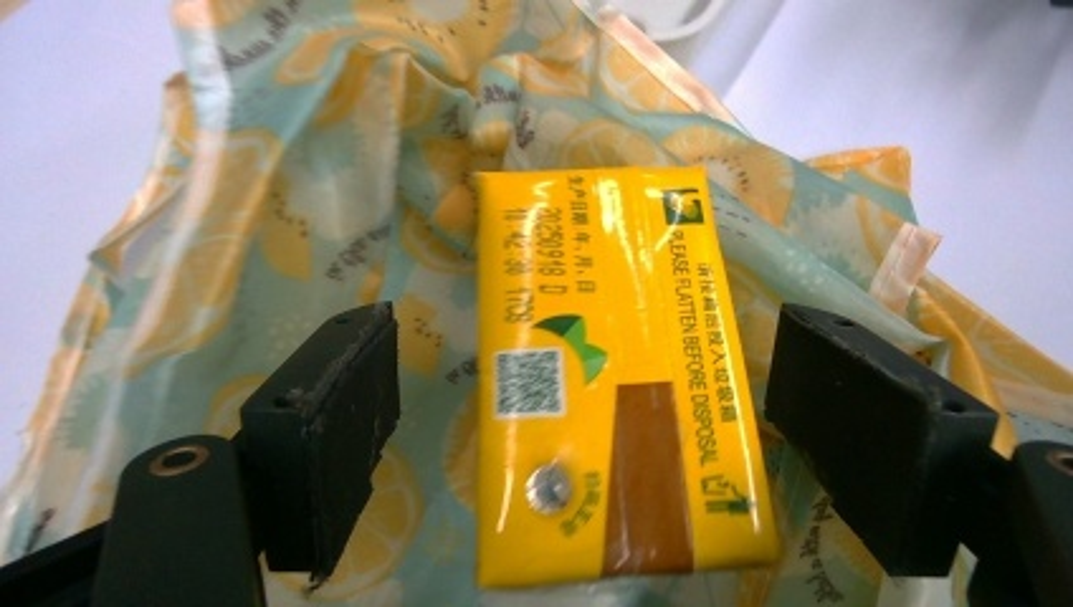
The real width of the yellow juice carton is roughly 3.8 cm.
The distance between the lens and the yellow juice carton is 7.4 cm.
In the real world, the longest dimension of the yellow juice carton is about 6.1 cm.
